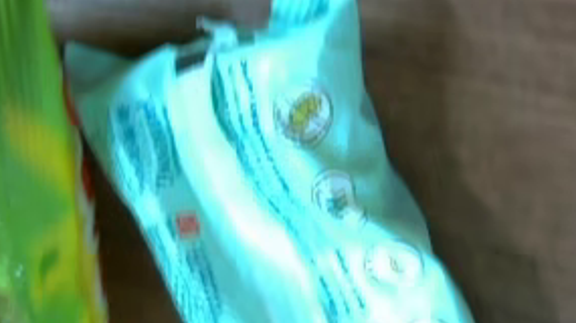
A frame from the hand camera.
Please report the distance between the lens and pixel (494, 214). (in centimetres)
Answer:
around 15.1cm
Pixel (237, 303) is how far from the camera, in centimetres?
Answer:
around 14.0cm
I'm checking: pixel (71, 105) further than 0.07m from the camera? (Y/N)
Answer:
Y
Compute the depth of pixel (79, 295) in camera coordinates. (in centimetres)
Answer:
around 16.2cm
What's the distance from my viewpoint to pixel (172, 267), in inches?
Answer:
around 5.6in
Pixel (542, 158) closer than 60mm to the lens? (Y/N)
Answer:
N
